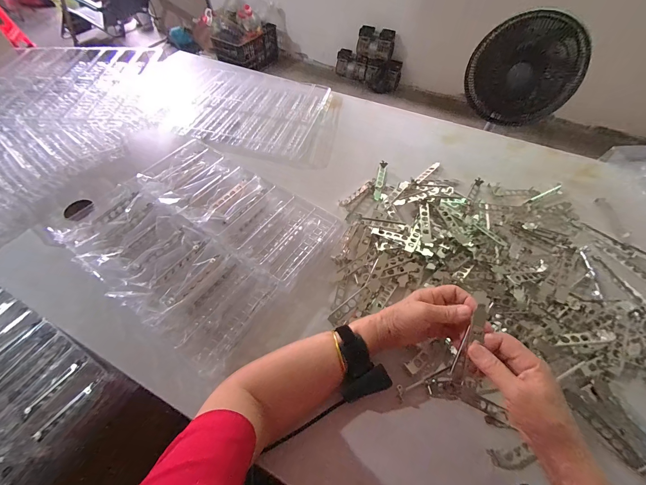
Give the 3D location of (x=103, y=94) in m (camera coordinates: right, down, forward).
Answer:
(-0.576, -0.387, 0.712)

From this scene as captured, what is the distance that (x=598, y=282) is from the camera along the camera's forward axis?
1.699 ft

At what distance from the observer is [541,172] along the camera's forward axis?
2.351 ft

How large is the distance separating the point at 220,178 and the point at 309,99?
468 mm

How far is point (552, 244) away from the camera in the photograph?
55.5 centimetres

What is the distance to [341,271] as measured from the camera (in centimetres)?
52.6

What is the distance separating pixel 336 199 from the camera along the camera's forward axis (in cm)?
64.0

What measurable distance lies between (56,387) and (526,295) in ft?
2.99

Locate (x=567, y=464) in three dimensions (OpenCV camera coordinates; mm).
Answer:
(252, 229, 280)

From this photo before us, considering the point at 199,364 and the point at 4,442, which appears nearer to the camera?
the point at 199,364

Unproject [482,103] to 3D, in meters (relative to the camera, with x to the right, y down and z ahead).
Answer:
(0.635, -0.554, 1.078)

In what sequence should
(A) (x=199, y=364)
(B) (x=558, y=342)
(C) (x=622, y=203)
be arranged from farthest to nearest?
(C) (x=622, y=203) > (B) (x=558, y=342) > (A) (x=199, y=364)

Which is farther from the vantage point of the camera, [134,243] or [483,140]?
[483,140]

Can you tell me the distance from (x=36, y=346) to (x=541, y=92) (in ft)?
5.27

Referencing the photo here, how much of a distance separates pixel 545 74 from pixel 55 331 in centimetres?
156.7

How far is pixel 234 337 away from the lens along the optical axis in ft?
1.42

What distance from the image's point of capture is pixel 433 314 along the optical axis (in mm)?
378

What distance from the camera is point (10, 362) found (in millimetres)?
561

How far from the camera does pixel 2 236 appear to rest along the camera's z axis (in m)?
0.58

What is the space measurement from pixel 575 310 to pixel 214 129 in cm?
91.2

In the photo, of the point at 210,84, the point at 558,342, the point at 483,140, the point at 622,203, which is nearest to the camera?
the point at 558,342

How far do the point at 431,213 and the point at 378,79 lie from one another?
2.40 meters
